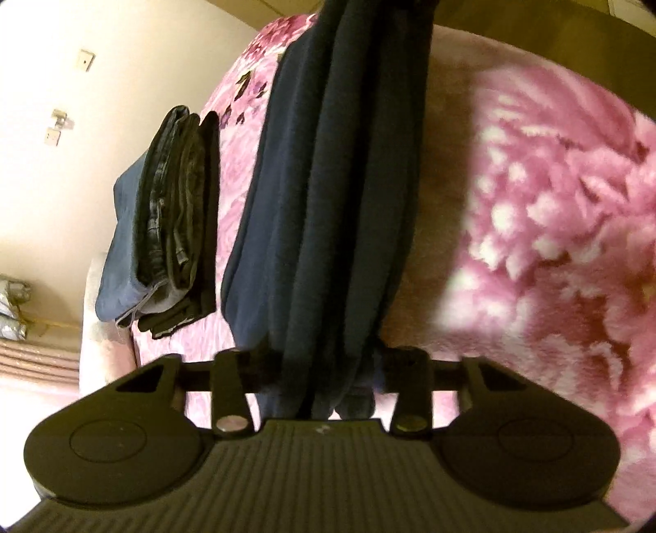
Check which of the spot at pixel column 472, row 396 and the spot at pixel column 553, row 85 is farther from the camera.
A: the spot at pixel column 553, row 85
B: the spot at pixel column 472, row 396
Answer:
A
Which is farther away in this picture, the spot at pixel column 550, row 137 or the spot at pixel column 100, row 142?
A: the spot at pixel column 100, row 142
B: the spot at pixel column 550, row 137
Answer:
A
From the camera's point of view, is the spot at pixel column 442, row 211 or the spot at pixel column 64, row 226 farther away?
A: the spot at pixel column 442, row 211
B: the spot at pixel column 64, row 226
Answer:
B
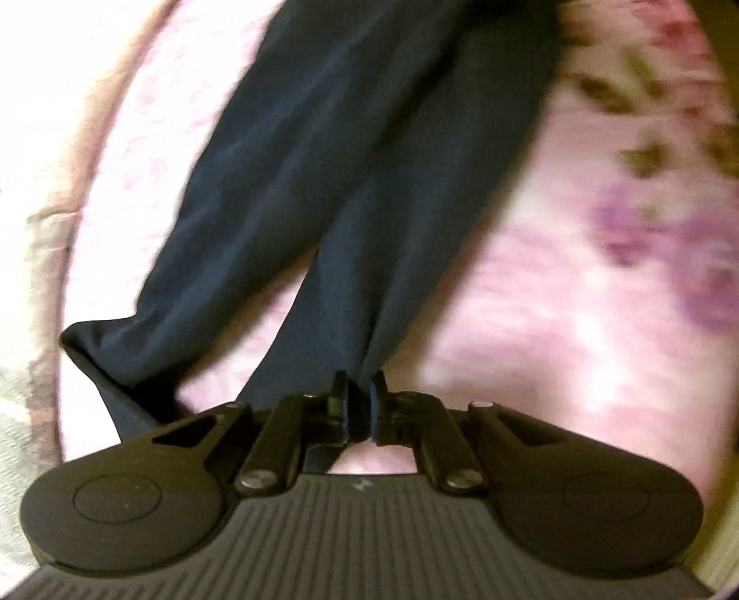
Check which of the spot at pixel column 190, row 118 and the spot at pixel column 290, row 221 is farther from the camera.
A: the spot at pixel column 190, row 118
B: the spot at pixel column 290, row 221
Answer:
A
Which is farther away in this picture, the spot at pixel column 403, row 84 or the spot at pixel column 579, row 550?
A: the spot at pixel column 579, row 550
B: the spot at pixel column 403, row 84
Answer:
B
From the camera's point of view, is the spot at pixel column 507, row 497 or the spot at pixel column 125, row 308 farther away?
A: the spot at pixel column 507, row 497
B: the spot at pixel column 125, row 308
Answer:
B
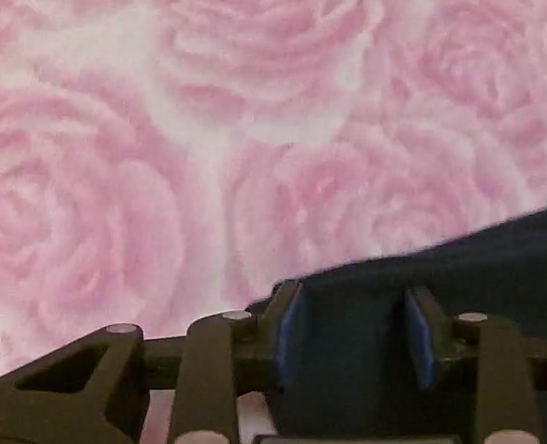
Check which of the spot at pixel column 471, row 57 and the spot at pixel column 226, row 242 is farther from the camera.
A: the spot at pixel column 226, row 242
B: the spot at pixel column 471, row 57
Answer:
B
